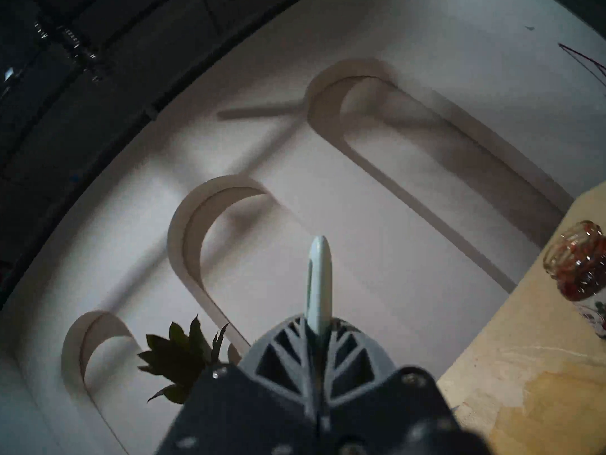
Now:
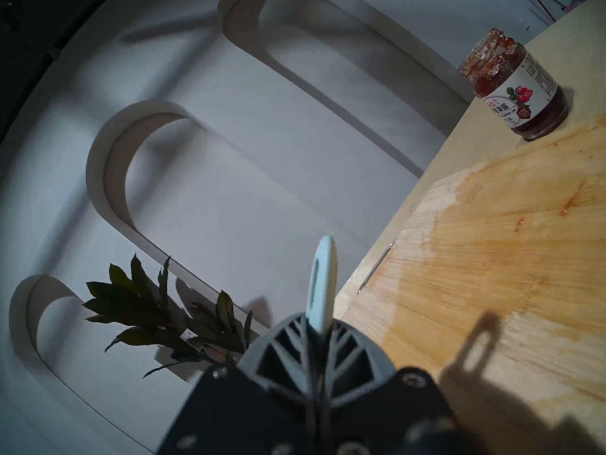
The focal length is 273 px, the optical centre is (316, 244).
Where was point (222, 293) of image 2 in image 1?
hidden
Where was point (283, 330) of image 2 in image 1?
on the gripper
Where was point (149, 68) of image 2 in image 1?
[238, 147]
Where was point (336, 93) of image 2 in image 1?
[409, 183]
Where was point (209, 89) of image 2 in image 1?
[289, 172]
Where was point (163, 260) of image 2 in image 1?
[222, 324]
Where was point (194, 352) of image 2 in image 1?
hidden
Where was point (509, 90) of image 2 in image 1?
[598, 304]
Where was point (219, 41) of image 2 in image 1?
[303, 127]
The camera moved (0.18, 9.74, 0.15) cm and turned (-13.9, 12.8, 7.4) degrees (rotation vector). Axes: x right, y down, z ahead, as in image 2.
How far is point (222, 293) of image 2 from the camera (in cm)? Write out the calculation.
Match in image 1: hidden, so can't triangulate
Depth by eye ≈ 143.2 cm
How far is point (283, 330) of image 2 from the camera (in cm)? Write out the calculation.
Match in image 1: it moves with the camera, so can't triangulate
Depth by eye ≈ 10.1 cm
